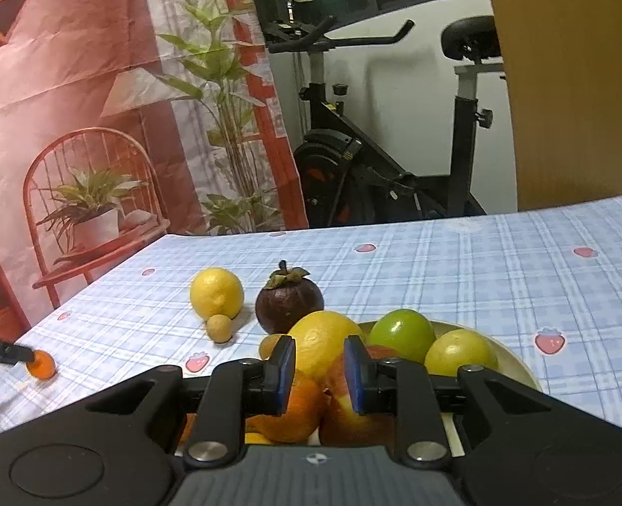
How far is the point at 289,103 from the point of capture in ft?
4.685

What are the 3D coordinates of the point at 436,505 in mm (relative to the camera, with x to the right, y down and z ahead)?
(17, 35, 41)

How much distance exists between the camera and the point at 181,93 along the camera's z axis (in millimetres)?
956

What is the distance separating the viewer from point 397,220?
3.679 ft

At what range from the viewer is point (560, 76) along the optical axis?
15.95 inches

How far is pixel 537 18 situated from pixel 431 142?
0.829 m

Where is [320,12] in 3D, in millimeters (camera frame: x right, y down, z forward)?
(42, -1071, 1435)

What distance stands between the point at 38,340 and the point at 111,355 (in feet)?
0.551

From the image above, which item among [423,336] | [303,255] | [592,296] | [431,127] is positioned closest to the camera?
[423,336]

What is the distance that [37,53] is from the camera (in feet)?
2.161

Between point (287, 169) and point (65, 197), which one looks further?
point (287, 169)

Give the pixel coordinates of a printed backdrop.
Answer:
[70, 98]

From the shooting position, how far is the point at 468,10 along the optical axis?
904 mm

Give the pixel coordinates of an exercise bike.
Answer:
(370, 163)

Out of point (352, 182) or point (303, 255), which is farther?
point (352, 182)

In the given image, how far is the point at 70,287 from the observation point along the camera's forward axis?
0.840 metres

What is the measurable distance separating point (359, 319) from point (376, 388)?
219 millimetres

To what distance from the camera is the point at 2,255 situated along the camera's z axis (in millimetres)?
696
